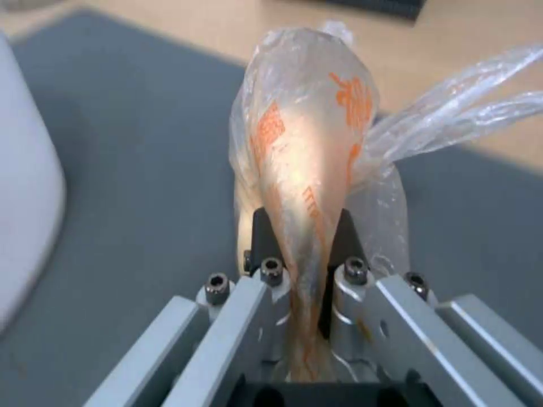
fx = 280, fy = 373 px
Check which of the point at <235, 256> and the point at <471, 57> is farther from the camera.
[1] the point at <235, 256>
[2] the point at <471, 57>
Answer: 2
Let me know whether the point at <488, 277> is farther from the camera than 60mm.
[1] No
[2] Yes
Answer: 2
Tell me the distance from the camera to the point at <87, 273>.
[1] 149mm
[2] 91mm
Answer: 1
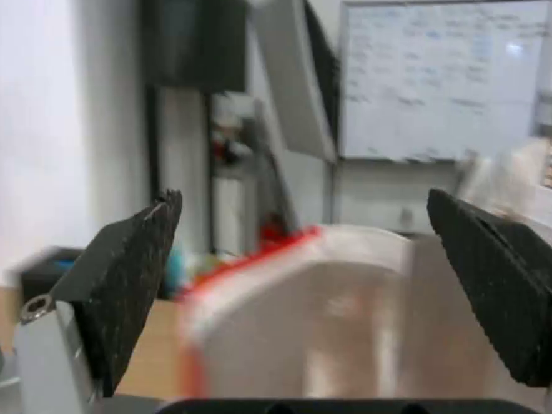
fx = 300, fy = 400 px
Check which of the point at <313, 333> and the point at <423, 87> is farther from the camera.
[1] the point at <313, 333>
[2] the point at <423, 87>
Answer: 2
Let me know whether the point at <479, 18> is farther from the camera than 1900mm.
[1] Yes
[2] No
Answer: 1
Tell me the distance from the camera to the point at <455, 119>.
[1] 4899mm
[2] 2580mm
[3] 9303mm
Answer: 2
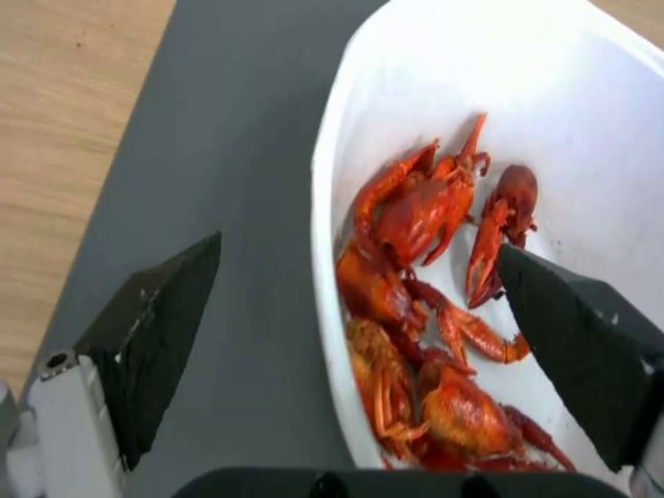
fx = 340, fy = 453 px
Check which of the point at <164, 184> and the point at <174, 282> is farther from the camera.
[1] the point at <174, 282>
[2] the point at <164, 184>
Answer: 2
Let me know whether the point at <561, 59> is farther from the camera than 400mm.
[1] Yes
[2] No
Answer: 2
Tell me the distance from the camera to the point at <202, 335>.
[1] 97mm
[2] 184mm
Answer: 2
